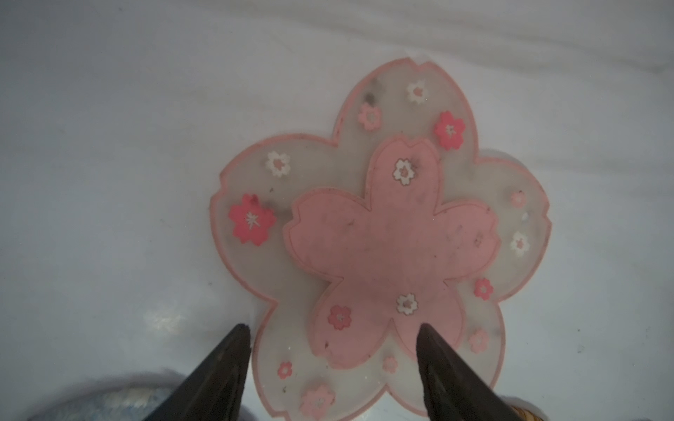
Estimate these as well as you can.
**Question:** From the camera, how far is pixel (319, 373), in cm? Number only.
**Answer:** 10.7

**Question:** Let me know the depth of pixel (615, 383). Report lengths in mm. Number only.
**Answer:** 139

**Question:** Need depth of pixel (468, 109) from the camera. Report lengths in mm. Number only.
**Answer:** 108

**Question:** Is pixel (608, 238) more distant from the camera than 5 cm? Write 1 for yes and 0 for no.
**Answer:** 1

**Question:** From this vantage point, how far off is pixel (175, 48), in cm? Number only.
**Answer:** 8.6

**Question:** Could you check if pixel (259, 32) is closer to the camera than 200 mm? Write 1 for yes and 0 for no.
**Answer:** 1

